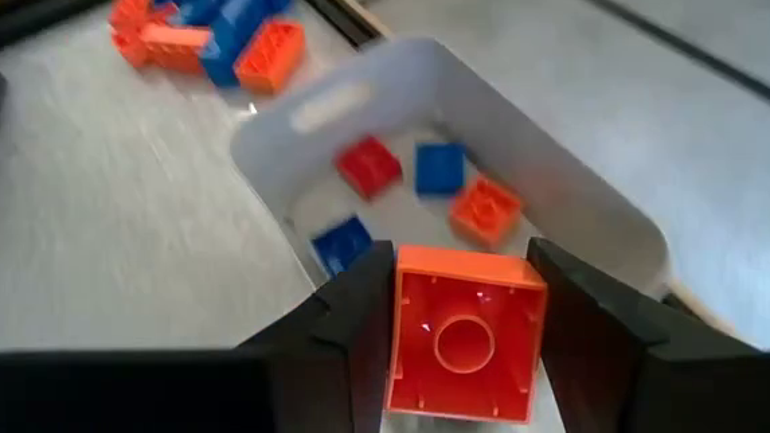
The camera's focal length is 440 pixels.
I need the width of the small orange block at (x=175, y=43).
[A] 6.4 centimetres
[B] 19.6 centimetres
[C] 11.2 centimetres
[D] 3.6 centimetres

D

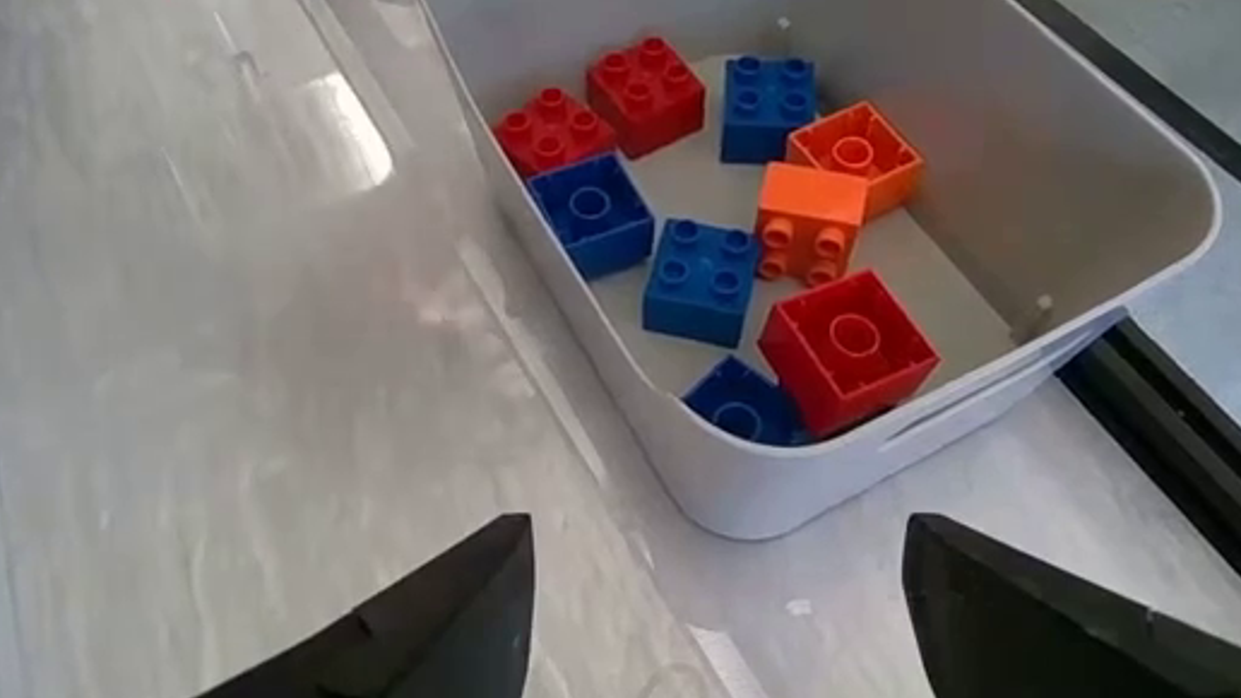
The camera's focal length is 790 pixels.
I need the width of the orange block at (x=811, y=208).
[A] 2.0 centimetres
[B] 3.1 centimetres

B

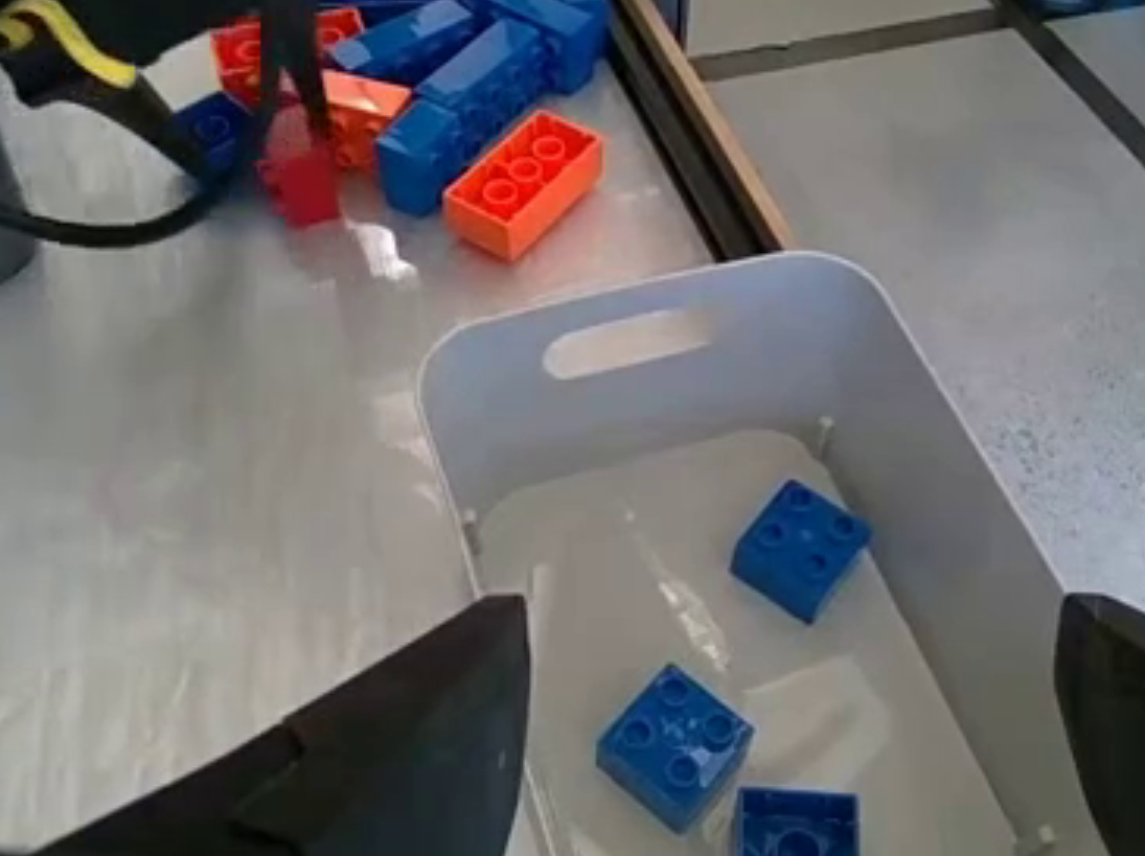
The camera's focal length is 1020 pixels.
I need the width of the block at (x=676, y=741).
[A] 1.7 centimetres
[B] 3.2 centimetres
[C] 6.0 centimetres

B

